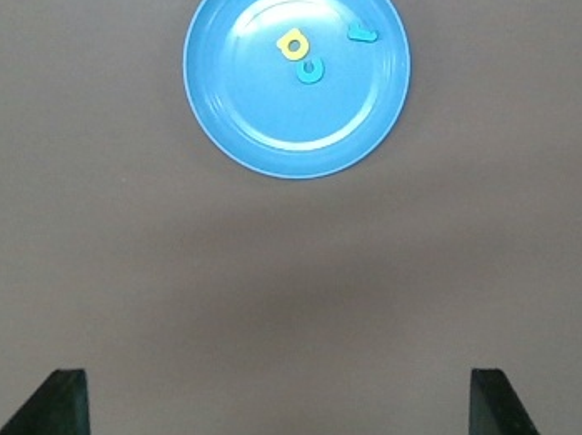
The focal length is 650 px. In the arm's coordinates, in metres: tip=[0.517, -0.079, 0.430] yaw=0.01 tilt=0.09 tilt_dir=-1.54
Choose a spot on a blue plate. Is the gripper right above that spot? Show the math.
Blue plate: at (296, 49)
Spot straight below the gripper: (309, 125)
Gap right in the picture ≈ -0.010 m
Gap up in the picture ≈ 0.069 m
Picture right, in the arm's axes = (cos(yaw), sin(yaw)) = (cos(0.01), sin(0.01)) = (1.000, 0.010)
Picture up, in the arm's axes = (-sin(yaw), cos(yaw)) = (-0.010, 1.000)
Move = gap right × picture right + gap up × picture up = -0.010 × (1.000, 0.010) + 0.069 × (-0.010, 1.000) = (-0.011, 0.069) m
Goal = tip + move = (0.517, -0.079) + (-0.011, 0.069) = (0.506, -0.010) m
Length of the move = √((-0.011)² + 0.069²) = 0.070 m
Lined up (within 0.02 m)? 0.070 ≥ 0.02, so no
